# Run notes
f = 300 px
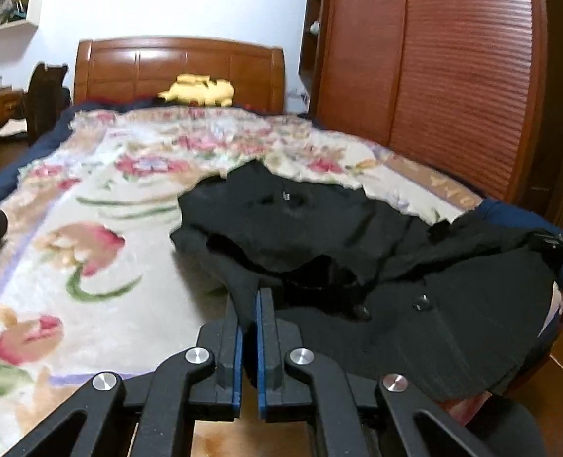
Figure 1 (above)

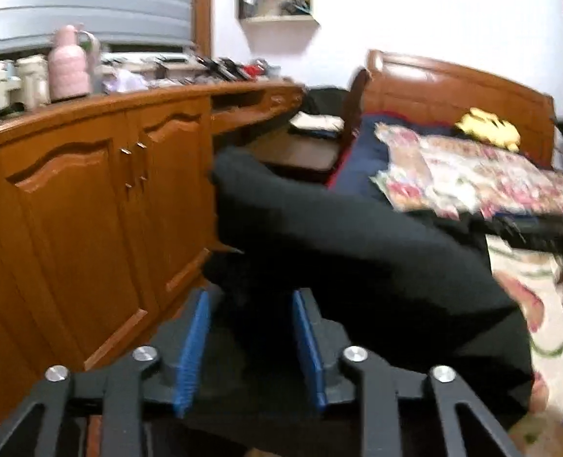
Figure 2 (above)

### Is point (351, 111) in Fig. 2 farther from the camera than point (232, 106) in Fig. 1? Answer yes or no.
No

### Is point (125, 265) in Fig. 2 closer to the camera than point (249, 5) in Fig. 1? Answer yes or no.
Yes

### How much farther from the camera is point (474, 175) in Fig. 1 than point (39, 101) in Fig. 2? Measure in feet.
1.5 ft

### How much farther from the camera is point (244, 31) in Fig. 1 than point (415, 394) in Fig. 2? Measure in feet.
5.7 ft

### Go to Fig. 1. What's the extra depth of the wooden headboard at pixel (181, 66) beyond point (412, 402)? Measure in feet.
5.3 ft

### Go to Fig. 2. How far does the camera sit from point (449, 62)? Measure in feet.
5.1 ft

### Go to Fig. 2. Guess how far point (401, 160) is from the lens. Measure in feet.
3.6 ft

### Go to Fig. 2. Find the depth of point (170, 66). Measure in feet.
3.7 ft

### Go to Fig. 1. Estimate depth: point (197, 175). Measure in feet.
2.4 ft

